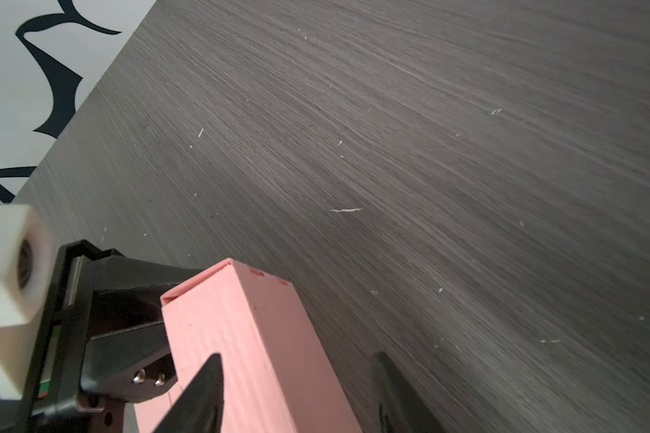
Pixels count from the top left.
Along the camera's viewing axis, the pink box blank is 0.128 m out.
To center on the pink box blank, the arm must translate left.
